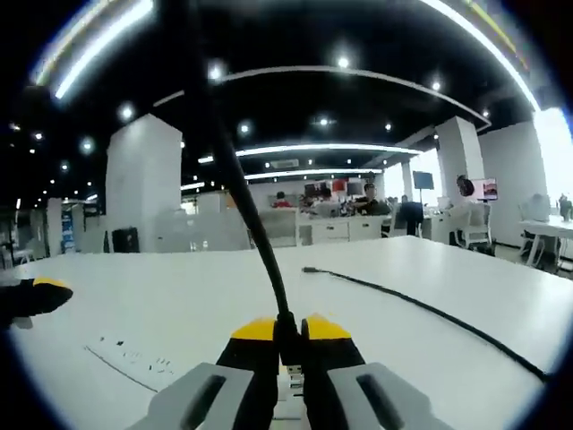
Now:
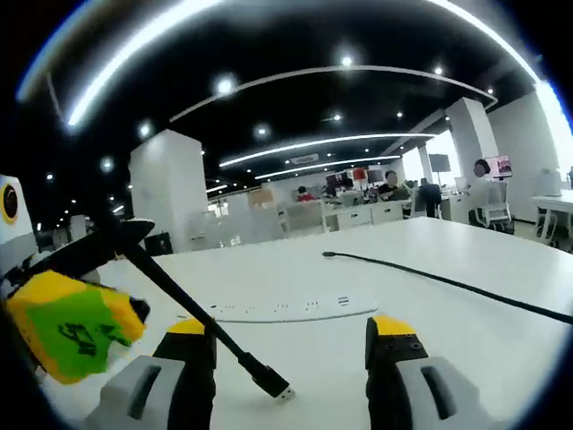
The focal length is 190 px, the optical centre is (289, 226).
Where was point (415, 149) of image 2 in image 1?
[399, 164]
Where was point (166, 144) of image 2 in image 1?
[146, 131]
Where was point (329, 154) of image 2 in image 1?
[310, 161]
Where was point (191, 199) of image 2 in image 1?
[163, 194]
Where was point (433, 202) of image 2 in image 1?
[414, 220]
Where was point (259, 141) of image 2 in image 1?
[241, 139]
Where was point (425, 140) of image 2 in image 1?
[410, 156]
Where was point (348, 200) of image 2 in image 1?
[325, 211]
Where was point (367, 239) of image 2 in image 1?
[344, 259]
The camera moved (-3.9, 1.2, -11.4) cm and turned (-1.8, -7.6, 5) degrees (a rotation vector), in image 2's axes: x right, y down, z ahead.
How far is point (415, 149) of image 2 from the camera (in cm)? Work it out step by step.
Match in image 1: (399, 164)
Lens distortion: too large to triangulate
Depth ≈ 479.6 cm
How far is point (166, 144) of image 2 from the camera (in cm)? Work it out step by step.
Match in image 1: (146, 131)
Lens distortion: too large to triangulate
Depth ≈ 217.3 cm
